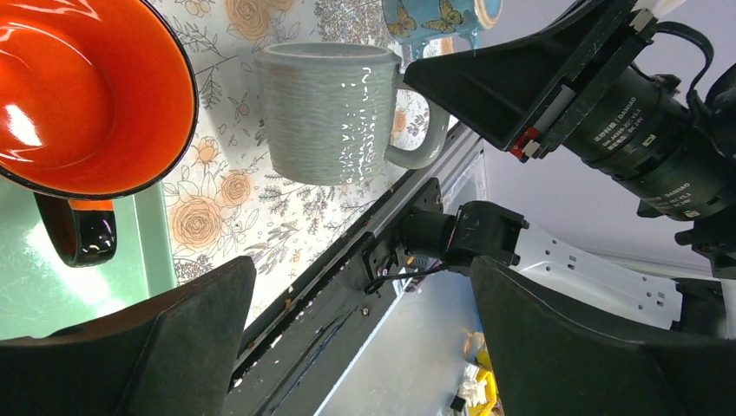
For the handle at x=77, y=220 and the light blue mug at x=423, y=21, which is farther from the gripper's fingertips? light blue mug
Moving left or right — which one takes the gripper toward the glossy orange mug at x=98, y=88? left
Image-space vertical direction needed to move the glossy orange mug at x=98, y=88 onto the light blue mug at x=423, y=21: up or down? up
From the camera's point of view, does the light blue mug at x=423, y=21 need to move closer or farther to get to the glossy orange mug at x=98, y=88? closer
